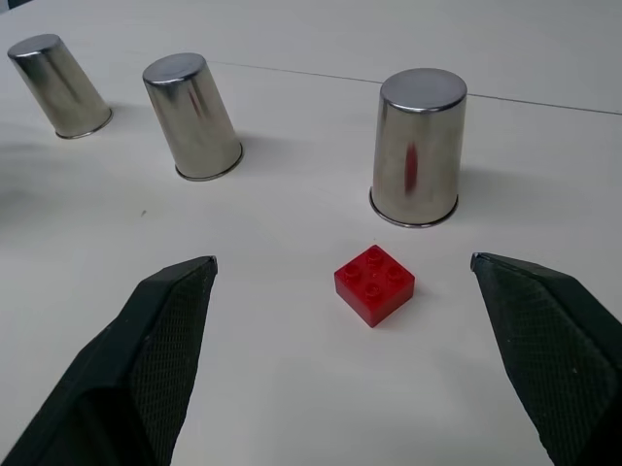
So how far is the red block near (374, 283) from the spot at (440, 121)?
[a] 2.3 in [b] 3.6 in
[b] 3.6 in
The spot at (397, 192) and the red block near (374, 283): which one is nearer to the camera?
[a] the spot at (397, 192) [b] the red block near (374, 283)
[b] the red block near (374, 283)
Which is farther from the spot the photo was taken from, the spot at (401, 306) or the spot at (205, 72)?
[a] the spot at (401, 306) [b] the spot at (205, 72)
[b] the spot at (205, 72)
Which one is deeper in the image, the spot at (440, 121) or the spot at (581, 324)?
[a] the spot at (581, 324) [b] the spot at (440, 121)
[b] the spot at (440, 121)
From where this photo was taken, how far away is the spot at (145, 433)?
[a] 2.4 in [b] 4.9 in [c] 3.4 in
[a] 2.4 in
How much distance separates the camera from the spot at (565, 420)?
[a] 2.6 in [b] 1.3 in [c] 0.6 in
[a] 2.6 in
